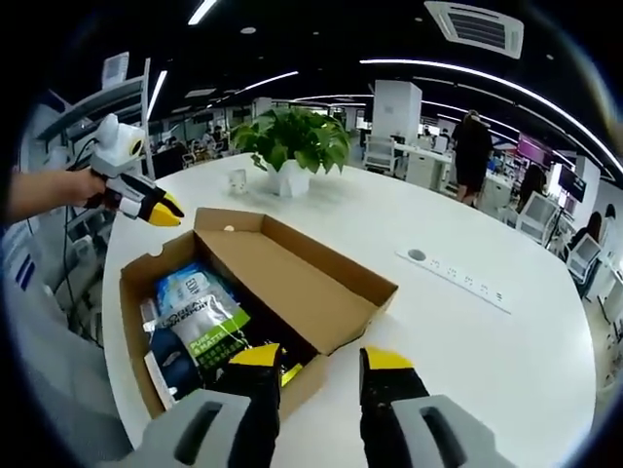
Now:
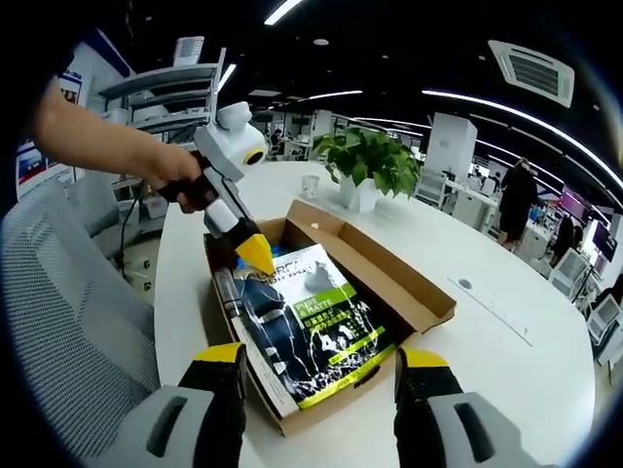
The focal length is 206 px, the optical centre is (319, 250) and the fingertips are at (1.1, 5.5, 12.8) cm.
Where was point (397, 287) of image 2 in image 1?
[327, 279]
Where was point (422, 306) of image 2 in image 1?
[358, 296]
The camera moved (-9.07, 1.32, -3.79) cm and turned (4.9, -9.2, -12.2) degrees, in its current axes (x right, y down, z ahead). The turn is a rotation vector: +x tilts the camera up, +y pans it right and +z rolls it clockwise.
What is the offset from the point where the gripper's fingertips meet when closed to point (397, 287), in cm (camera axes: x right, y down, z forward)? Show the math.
Same point in image 1: (327, 279)
Lens distortion: too large to triangulate
Estimated depth ≈ 33.6 cm
Right of the camera ≈ 13.5 cm
Down from the camera ≈ 6.3 cm
Offset = (right, down, depth) - fingertips = (13.5, 6.3, 33.6) - (1.1, 5.5, 12.8) = (12.4, 0.8, 20.8) cm
Between the fingers? no
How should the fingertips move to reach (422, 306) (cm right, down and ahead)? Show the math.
Same point in image 1: (358, 296)
Lens distortion: too large to triangulate
Estimated depth ≈ 30.3 cm
Right of the camera ≈ 17.1 cm
Down from the camera ≈ 9.3 cm
Offset = (right, down, depth) - fingertips = (17.1, 9.3, 30.3) - (1.1, 5.5, 12.8) = (16.0, 3.8, 17.5) cm
Between the fingers? no
